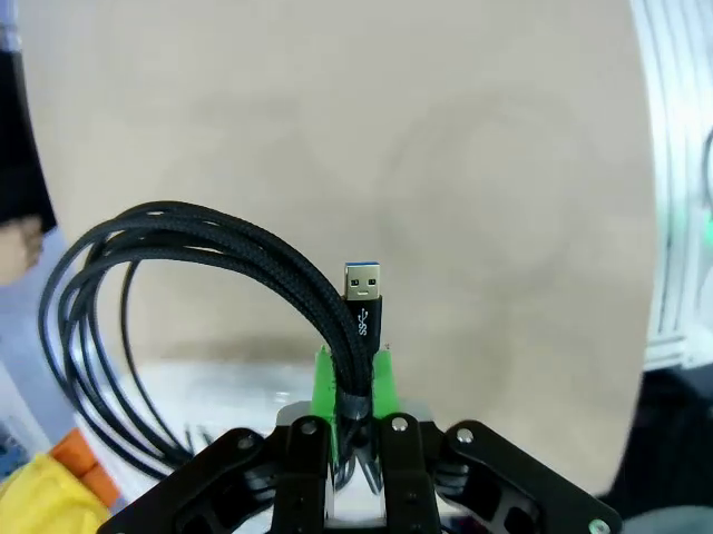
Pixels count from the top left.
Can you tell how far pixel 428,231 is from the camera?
30.9 cm
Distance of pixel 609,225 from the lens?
27.6 cm
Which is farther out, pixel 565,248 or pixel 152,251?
Pixel 565,248
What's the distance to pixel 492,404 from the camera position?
36.2 cm
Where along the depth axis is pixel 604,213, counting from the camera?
27.3 cm
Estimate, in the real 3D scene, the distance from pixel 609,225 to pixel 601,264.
3.4 cm
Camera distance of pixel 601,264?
28.9 cm
